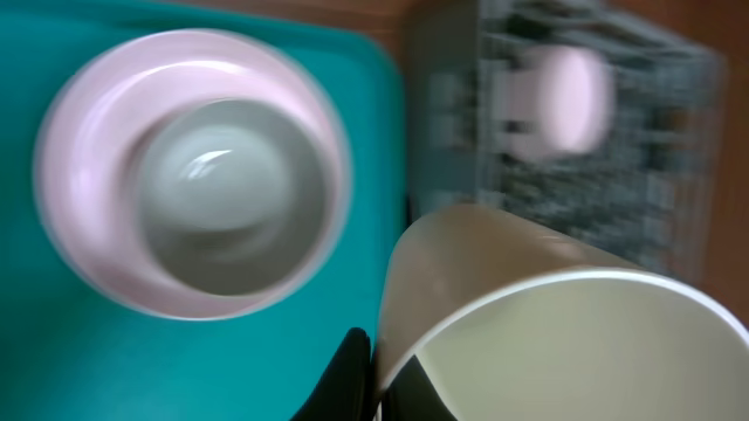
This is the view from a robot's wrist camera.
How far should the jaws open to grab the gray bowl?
4.7 in
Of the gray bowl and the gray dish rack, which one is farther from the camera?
The gray dish rack
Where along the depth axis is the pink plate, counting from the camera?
8.3 in
